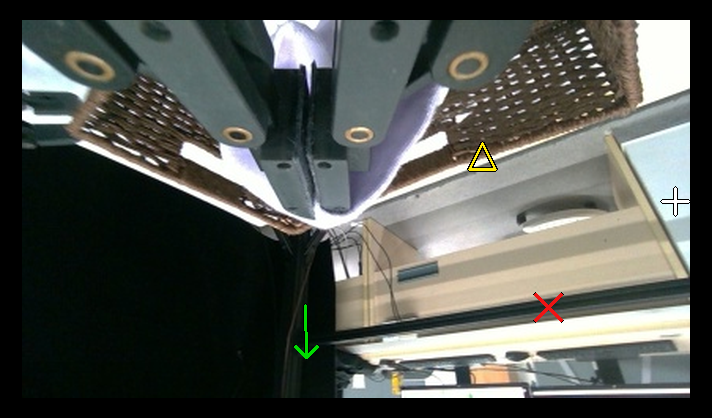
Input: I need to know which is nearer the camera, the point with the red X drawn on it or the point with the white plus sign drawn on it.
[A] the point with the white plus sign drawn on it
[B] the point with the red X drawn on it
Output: B
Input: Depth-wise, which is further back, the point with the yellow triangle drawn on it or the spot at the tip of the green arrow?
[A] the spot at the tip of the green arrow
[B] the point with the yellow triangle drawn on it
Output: A
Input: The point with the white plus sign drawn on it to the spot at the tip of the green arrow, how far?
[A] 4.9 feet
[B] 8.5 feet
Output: A
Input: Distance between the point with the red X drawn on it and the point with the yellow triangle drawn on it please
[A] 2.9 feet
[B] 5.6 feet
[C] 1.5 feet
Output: A
